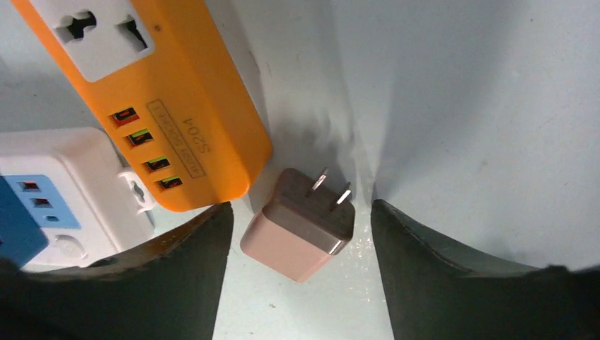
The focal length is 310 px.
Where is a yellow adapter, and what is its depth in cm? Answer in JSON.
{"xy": [138, 49], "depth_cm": 10.0}
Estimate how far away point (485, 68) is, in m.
0.111
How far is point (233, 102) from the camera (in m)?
0.120
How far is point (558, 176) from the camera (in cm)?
12.6
